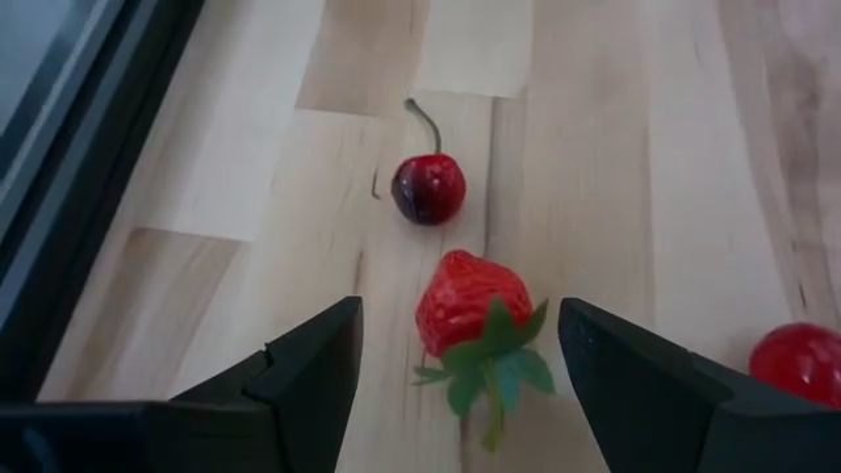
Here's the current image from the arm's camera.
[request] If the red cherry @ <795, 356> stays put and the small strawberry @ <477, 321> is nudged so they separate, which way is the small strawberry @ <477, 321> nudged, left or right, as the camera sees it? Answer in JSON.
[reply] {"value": "left"}
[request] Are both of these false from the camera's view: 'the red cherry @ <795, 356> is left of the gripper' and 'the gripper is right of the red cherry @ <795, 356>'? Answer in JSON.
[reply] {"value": "yes"}
